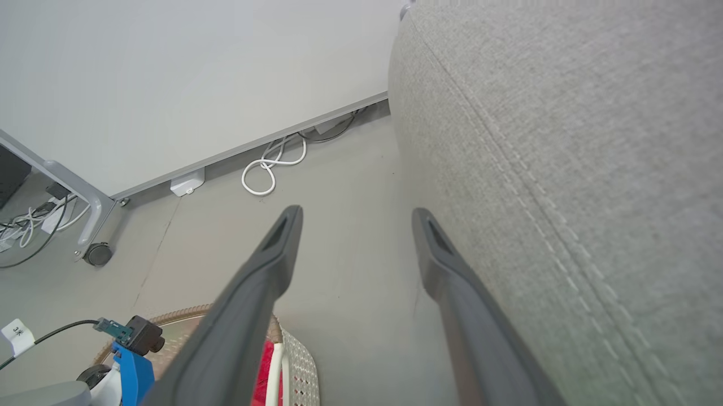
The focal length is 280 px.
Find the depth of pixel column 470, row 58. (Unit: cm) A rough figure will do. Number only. 16
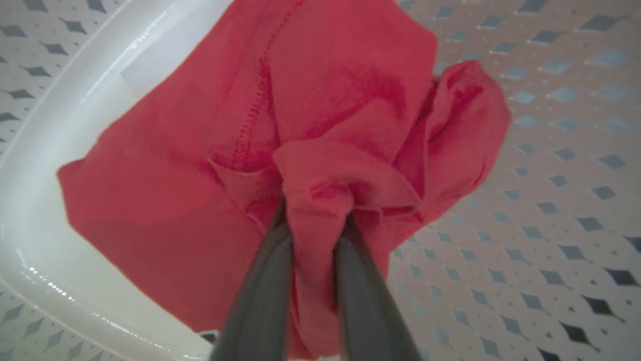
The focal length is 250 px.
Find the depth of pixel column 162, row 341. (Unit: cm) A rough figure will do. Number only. 16
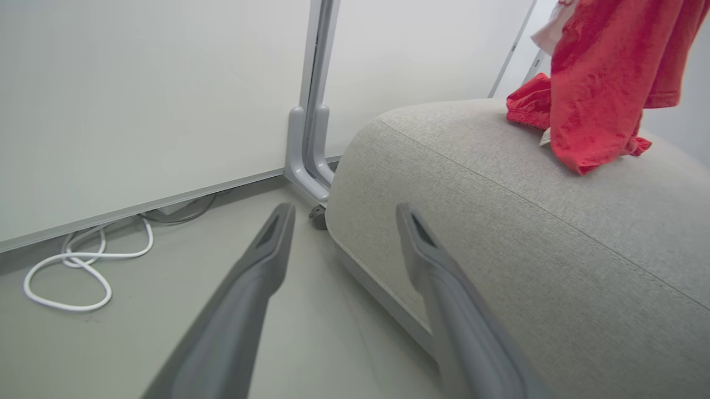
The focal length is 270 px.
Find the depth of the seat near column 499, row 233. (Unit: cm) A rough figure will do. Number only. 28
